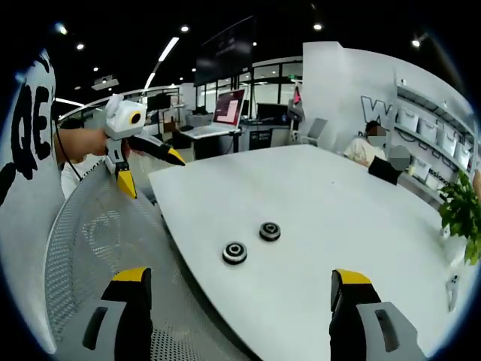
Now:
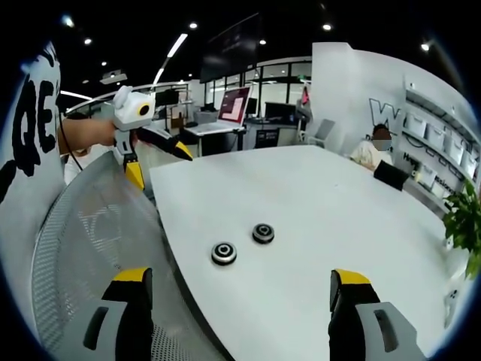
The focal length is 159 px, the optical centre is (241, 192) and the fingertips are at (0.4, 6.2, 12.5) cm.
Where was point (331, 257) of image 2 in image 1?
[333, 253]
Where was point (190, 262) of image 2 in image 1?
[201, 262]
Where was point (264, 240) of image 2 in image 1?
[271, 238]
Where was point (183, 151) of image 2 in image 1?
[176, 157]
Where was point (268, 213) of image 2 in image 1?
[271, 212]
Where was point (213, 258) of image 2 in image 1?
[224, 257]
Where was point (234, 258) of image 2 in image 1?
[245, 257]
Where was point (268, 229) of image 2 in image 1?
[275, 227]
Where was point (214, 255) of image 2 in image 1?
[225, 254]
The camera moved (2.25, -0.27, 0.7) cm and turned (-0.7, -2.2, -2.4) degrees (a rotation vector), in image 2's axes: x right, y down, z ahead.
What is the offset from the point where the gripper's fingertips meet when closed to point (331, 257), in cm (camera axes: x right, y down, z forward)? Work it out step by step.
Same point in image 1: (333, 253)
Lens distortion: too large to triangulate
Depth by eye ≈ 26.3 cm
Right of the camera ≈ 17.8 cm
Down from the camera ≈ 13.0 cm
From the fingertips = (right, down, depth) − fingertips = (17.8, 13.0, 26.3) − (0.4, 6.2, 12.5) = (17.4, 6.8, 13.8) cm
Between the fingers? no
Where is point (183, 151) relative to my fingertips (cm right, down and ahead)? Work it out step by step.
Same point in image 1: (176, 157)
Lens distortion: too large to triangulate
Depth by eye ≈ 29.7 cm
Right of the camera ≈ -11.6 cm
Down from the camera ≈ -8.1 cm
From the fingertips = (right, down, depth) − fingertips = (-11.6, -8.1, 29.7) − (0.4, 6.2, 12.5) = (-12.0, -14.3, 17.2) cm
Between the fingers? no
